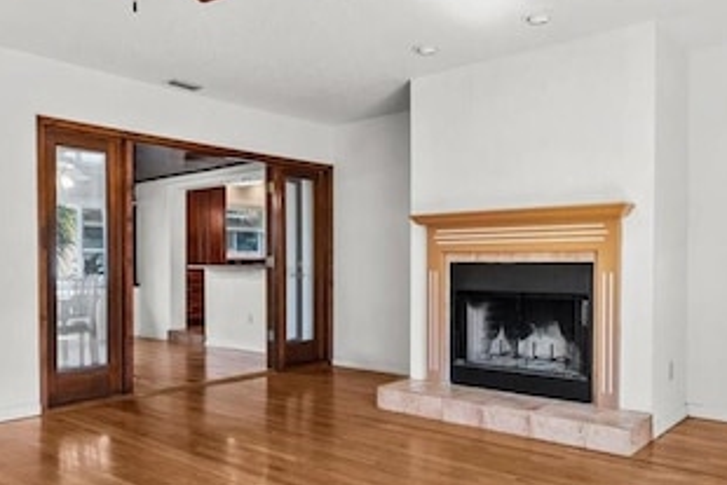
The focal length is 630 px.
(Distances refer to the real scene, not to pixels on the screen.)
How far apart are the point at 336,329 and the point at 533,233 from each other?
3061 mm

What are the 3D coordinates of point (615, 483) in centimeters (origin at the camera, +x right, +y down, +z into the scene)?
(125, 120, 299)

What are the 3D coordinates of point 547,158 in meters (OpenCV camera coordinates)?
(1.26, -0.56, 4.28)

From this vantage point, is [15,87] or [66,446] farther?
[15,87]

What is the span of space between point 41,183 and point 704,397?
496 cm

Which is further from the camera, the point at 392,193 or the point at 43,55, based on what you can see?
the point at 392,193

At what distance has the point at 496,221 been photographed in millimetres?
4372

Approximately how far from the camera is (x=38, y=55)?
464 cm

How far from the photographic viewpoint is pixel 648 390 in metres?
3.77

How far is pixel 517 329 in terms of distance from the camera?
457 centimetres

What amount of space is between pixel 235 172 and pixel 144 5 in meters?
4.38

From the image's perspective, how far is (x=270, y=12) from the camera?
12.4ft

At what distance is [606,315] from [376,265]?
2888 mm

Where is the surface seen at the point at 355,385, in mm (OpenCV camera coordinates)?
(-63, 1300, 5576)

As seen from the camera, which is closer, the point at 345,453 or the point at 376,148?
the point at 345,453

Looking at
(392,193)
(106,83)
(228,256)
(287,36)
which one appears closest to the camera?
(287,36)

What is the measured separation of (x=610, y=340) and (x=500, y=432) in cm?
91

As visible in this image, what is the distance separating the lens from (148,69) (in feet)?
16.2

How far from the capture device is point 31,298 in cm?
457

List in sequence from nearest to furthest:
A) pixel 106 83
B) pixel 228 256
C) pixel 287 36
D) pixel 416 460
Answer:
1. pixel 416 460
2. pixel 287 36
3. pixel 106 83
4. pixel 228 256

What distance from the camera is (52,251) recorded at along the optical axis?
4717 mm

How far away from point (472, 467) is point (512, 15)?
2.63 meters

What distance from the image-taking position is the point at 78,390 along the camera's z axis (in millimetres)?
4865
